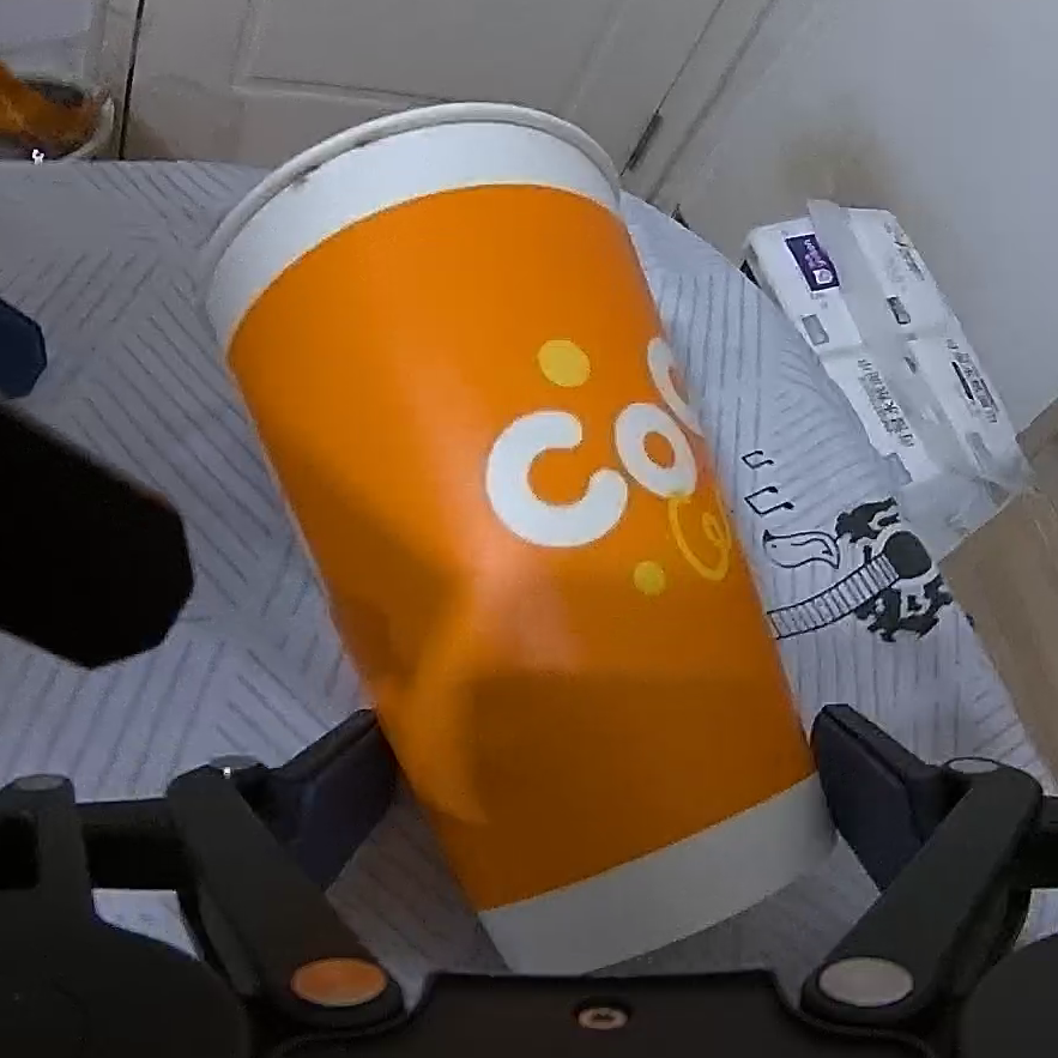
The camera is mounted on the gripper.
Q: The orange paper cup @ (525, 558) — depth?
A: 12.7 cm
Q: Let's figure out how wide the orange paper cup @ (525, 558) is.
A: 6.7 cm
